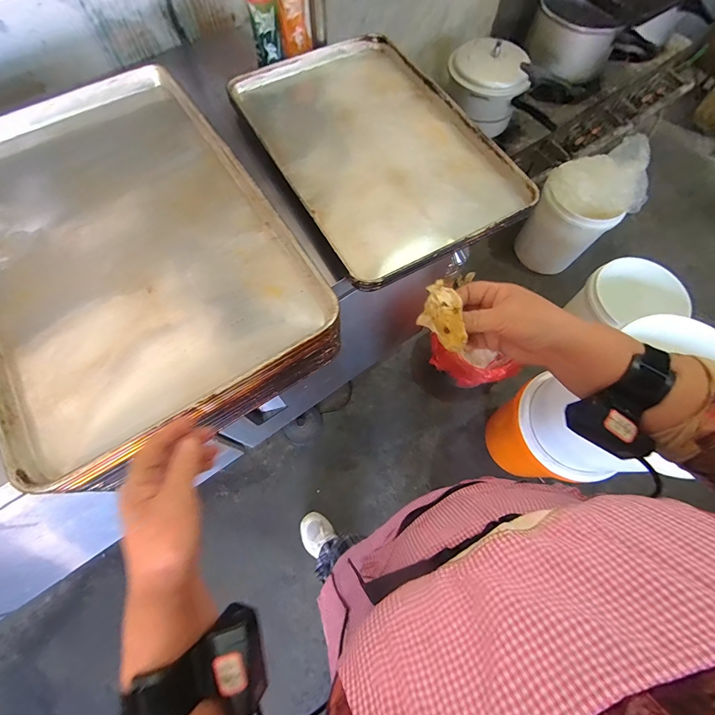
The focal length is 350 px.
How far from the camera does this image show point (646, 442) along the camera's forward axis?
314mm

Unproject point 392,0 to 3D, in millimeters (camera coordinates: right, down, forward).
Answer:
(109, -1118, 1104)

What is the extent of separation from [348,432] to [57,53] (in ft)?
4.159

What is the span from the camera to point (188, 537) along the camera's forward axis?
0.281 metres

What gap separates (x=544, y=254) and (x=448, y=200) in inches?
41.25

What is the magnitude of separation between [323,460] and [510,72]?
1477mm

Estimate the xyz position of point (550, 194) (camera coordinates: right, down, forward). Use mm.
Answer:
(717, -608, 1310)

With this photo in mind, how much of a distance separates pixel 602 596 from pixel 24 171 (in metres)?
0.902

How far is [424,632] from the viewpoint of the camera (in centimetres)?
22.4

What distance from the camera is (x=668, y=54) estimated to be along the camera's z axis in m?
1.651

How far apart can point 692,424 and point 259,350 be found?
441 millimetres

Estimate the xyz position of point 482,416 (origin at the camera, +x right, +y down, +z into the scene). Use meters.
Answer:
(0.486, 0.228, 1.374)

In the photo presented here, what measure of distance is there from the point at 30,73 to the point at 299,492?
131.5 centimetres

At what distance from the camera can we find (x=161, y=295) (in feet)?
1.555

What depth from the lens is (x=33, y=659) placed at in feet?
3.410

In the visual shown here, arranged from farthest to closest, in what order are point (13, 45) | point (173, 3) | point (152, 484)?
point (173, 3) → point (13, 45) → point (152, 484)

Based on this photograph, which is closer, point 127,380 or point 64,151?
point 127,380

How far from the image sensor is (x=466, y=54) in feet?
3.832

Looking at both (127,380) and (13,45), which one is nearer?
(127,380)

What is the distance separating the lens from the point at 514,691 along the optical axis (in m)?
0.175

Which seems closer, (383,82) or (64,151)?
(64,151)

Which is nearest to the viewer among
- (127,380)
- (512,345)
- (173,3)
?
(512,345)

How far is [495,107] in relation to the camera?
1.217m
